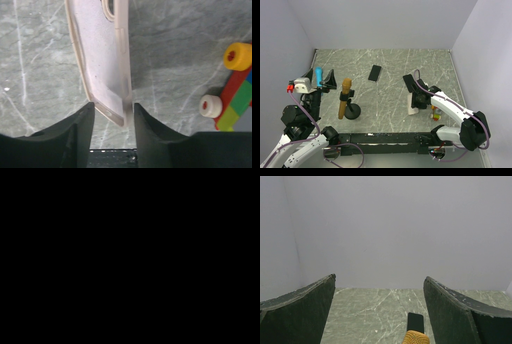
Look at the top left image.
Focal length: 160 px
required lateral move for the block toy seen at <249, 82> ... Right.
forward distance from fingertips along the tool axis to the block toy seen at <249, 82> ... 1.6 centimeters.
